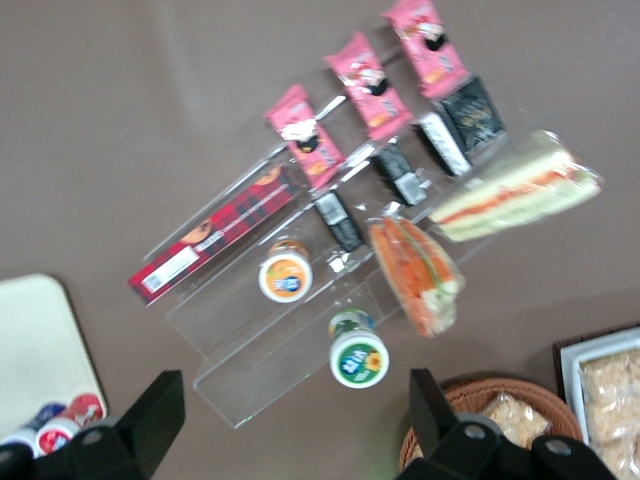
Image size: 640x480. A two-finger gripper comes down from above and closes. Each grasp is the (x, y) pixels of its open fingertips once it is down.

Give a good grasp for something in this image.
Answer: [[201, 214], [232, 252]]

